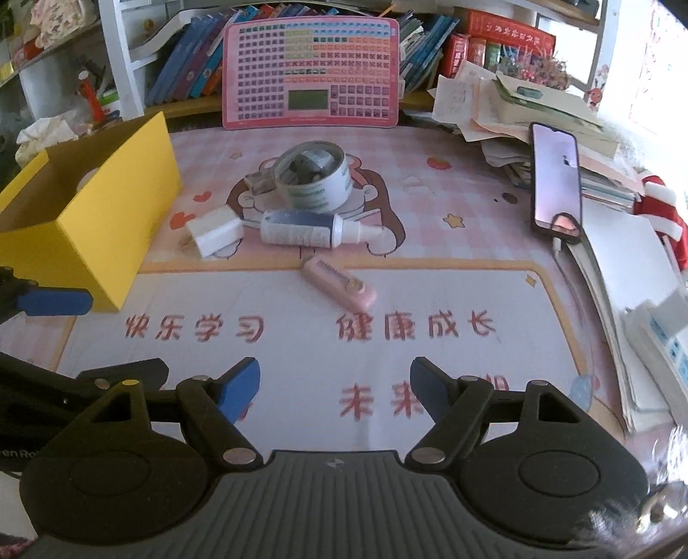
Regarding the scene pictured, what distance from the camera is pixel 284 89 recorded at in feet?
1.581

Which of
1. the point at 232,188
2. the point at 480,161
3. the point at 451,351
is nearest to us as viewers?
the point at 451,351

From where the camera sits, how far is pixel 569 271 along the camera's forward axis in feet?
0.975

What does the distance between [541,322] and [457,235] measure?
0.428 feet

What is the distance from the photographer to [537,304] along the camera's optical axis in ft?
0.886

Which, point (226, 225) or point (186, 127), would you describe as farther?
point (186, 127)

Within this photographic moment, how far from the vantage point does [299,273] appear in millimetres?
295

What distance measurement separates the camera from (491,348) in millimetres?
243

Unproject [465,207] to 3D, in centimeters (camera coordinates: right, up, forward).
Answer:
(16.3, 9.8, 36.5)

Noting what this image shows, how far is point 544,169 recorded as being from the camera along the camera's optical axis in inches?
12.60

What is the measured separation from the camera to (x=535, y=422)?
0.199ft

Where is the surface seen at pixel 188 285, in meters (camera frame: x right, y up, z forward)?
(-0.138, 0.001, 0.286)

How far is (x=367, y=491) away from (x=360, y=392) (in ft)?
0.591

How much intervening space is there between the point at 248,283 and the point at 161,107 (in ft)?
1.835

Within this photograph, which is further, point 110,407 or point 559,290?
point 559,290

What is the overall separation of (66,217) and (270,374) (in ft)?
0.678

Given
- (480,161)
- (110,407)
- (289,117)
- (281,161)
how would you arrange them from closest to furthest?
(110,407) < (281,161) < (480,161) < (289,117)

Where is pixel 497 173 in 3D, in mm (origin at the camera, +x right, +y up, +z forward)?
(252, 172, 424)

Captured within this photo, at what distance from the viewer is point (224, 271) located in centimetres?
29.8

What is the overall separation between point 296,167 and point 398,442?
0.918 ft

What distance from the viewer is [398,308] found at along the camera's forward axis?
0.885 ft

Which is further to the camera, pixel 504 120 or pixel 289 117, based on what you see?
pixel 289 117

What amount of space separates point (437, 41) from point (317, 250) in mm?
506
